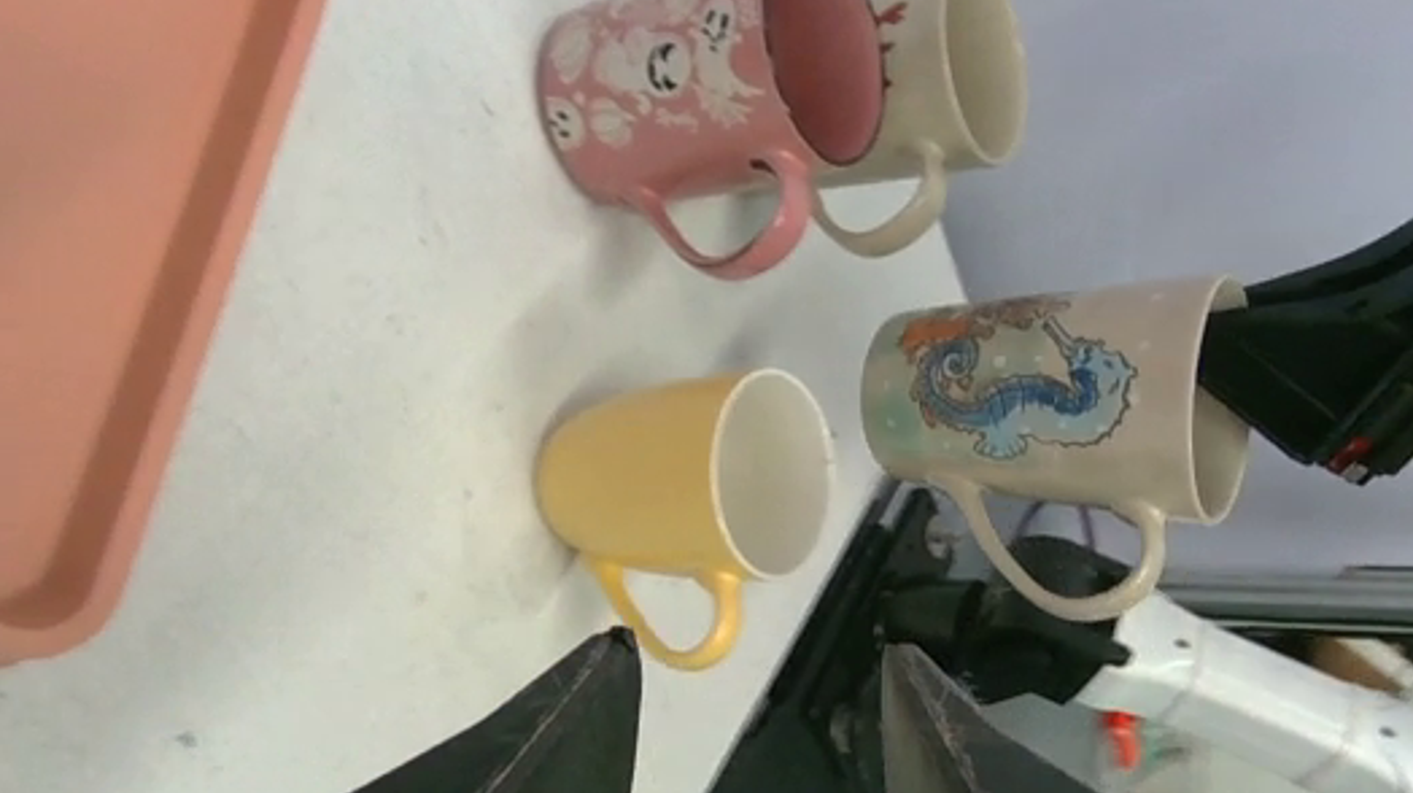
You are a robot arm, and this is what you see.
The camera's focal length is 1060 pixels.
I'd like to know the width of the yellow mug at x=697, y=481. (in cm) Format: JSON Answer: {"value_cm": 11.1}
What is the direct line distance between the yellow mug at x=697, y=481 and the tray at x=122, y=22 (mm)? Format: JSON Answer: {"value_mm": 212}
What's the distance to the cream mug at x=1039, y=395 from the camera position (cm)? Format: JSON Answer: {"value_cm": 39.1}
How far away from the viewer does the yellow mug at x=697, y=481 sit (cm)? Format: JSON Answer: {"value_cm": 37.2}
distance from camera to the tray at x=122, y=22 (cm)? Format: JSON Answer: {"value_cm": 28.9}
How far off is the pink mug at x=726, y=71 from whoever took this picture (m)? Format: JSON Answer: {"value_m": 0.378}
